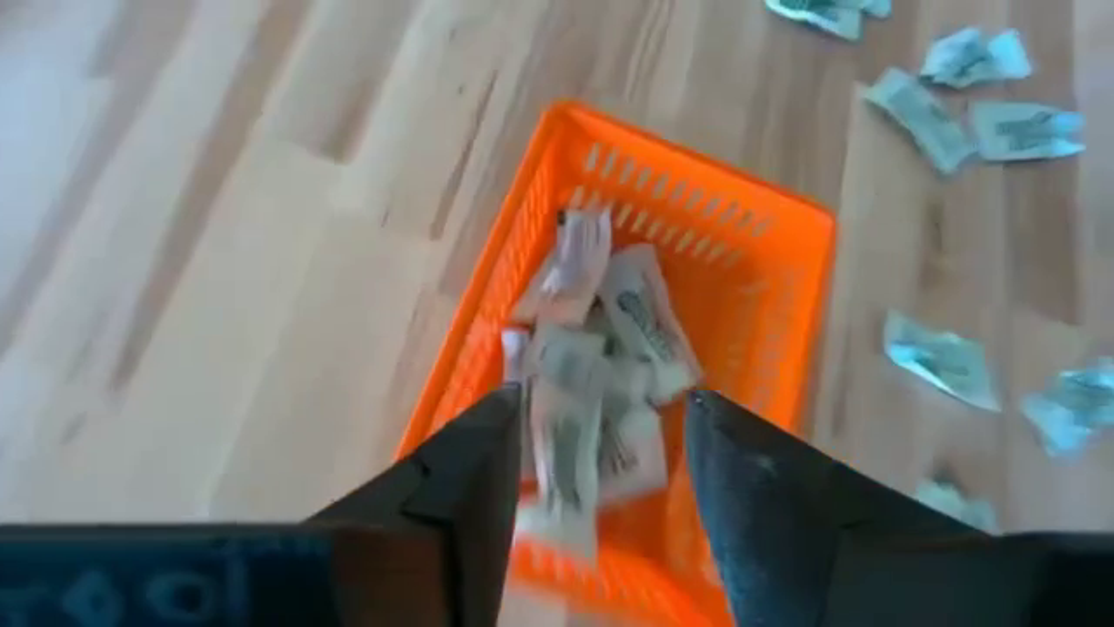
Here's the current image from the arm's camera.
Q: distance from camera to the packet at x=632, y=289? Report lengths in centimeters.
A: 23.4
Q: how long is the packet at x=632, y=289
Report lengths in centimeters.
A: 6.3
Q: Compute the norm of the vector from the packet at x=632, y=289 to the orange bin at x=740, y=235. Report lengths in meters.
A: 0.048
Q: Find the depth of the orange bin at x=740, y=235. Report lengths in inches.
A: 8.8
